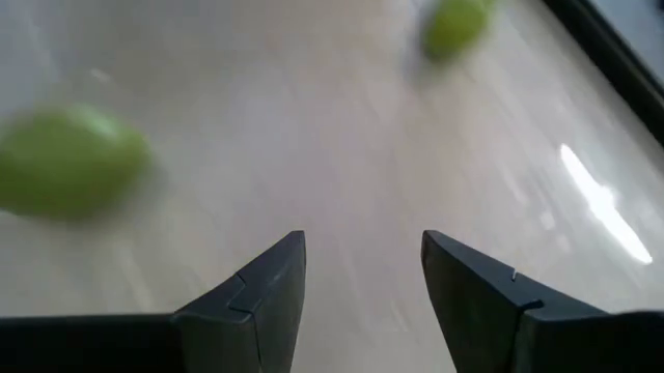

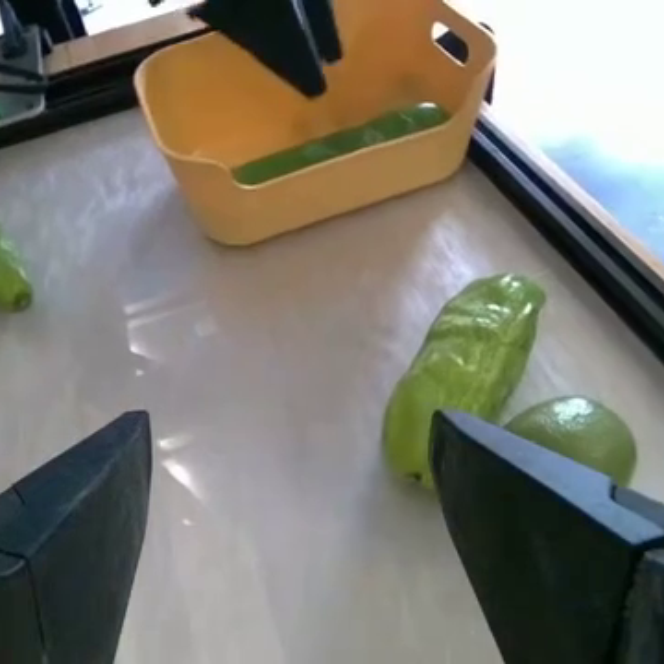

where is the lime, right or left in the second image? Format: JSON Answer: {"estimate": "right"}
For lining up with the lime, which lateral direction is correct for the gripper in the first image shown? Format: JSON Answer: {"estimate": "left"}
